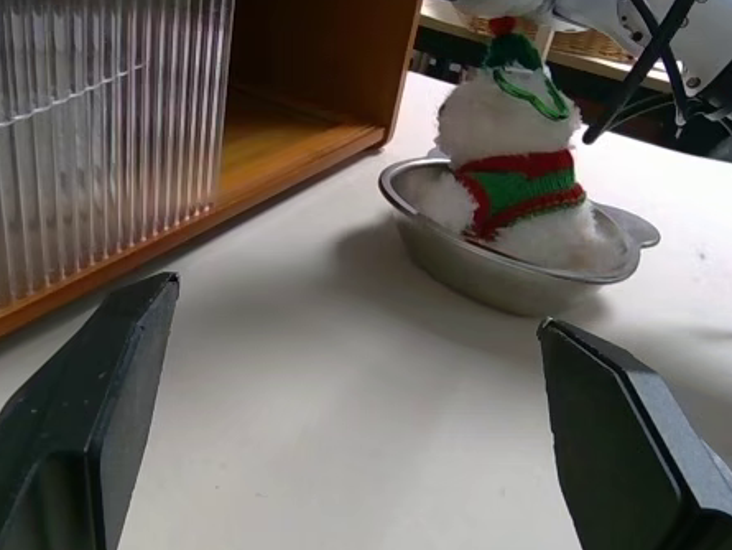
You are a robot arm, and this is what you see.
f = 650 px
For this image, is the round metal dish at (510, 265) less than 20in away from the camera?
Yes.
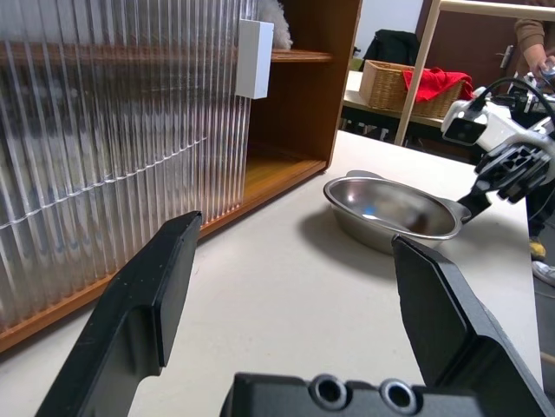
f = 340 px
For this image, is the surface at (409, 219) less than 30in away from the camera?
Yes.
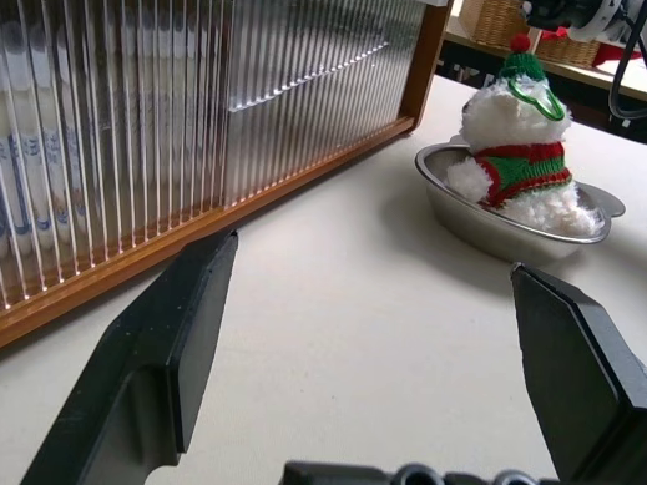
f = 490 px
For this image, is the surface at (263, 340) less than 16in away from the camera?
Yes.
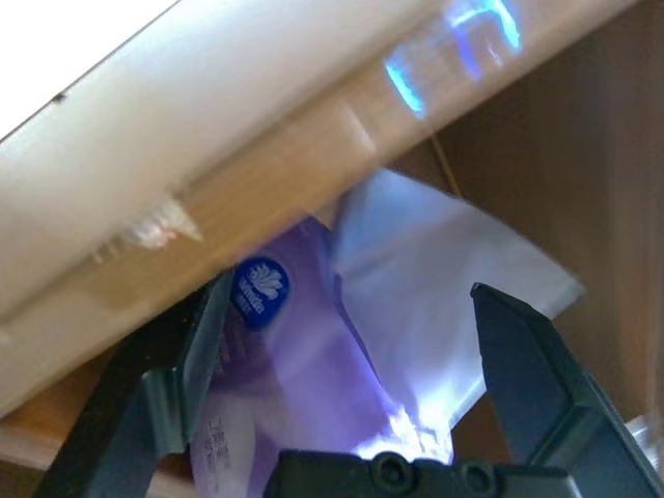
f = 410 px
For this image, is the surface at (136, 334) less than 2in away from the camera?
No.
